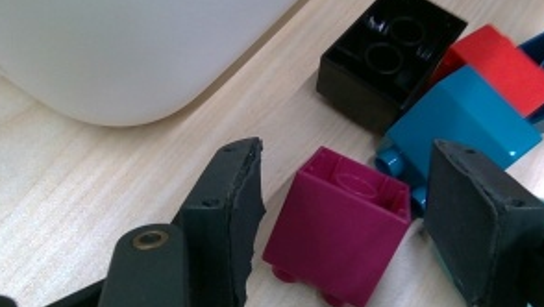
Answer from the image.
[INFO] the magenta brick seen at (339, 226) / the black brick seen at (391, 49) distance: 7 centimeters
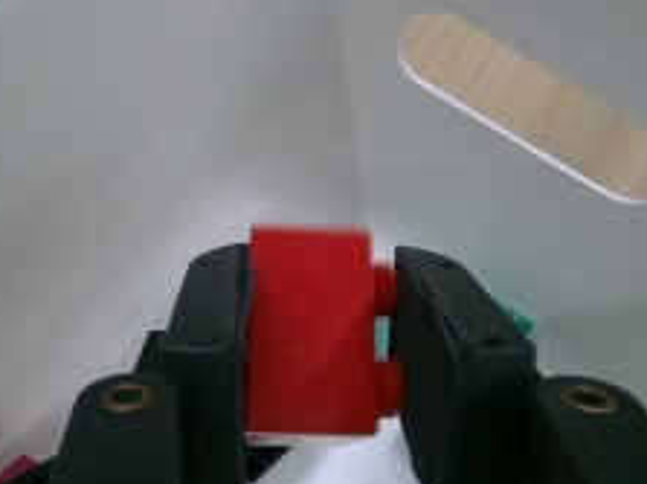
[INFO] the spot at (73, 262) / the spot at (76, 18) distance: 8 centimeters
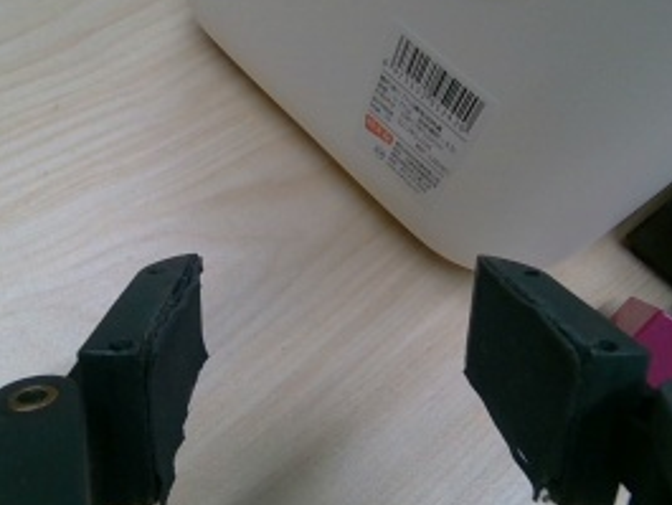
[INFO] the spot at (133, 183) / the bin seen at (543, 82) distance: 12 centimeters
